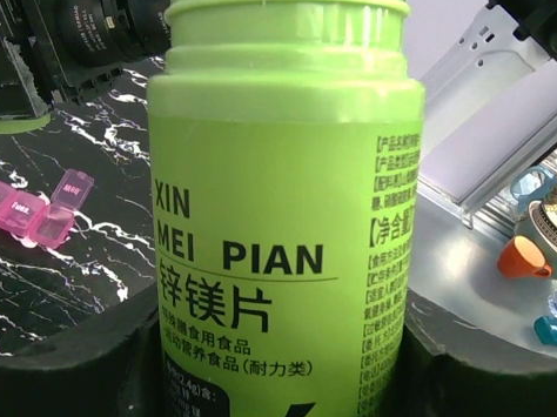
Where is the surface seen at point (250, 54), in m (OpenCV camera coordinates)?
(-0.004, -0.021, 0.063)

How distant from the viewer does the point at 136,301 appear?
10.2 centimetres

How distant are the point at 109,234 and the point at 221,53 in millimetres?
447

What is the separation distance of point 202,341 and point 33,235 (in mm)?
405

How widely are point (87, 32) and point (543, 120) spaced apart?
2.342ft

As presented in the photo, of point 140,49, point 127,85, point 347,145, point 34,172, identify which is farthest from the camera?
point 127,85

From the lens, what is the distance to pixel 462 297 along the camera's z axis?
67.3 cm

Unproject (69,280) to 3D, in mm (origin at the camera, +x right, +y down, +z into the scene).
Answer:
(-193, 66, 425)

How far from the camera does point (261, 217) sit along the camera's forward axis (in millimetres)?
66

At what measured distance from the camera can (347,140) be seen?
64 millimetres

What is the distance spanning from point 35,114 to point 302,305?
32.0 cm

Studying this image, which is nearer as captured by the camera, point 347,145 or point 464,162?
point 347,145

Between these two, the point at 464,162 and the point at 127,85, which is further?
the point at 464,162

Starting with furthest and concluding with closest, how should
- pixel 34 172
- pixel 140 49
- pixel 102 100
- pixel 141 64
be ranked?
pixel 141 64 > pixel 102 100 > pixel 34 172 > pixel 140 49

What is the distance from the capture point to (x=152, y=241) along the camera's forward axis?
0.49m

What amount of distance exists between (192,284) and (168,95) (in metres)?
0.03

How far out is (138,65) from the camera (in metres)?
0.69

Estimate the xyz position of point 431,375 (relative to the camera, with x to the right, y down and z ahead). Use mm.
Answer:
(26, 28, 77)

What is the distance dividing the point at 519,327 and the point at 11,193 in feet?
2.30

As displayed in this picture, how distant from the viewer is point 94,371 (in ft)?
0.21

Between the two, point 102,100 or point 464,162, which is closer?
point 102,100

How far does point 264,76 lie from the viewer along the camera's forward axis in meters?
0.06

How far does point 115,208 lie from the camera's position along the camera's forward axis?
0.50 metres
